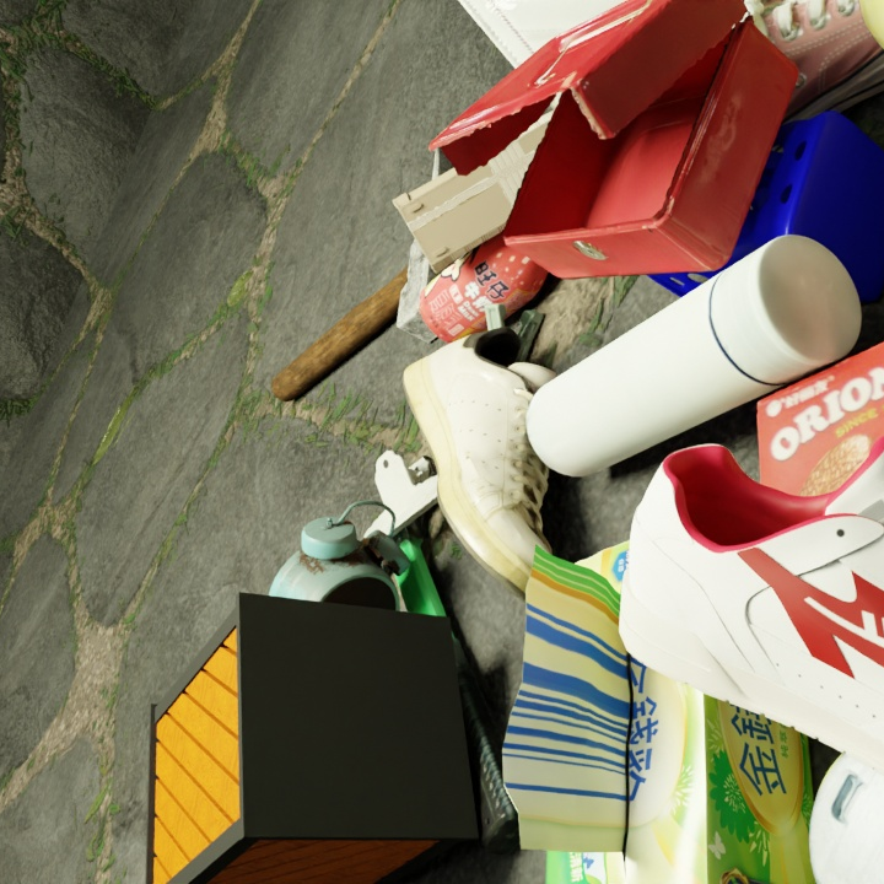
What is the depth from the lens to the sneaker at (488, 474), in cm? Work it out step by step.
Edges: (450, 343), (523, 591)
Actual size parallel to the image plane ≈ 17.4 cm
Size in the image = √((523 - 450)² + (591 - 343)²) = 259 px
Focal length ≈ 1130 px
Distance = focal length · actual size / size in the image = 1130 · 17.4 / 259 = 75.9 cm
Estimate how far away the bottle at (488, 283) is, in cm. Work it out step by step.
Edges: (427, 327), (528, 258)
Actual size parallel to the image plane ≈ 9.5 cm
Size in the image = √((528 - 427)² + (327 - 258)²) = 122 px
Distance = focal length · actual size / size in the image = 1130 · 9.5 / 122 = 88.0 cm
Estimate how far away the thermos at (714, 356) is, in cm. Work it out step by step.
Edges: (529, 442), (853, 280)
Actual size parallel to the image plane ≈ 20.1 cm
Size in the image = √((853 - 529)² + (442 - 280)²) = 362 px
Distance = focal length · actual size / size in the image = 1130 · 20.1 / 362 = 62.7 cm
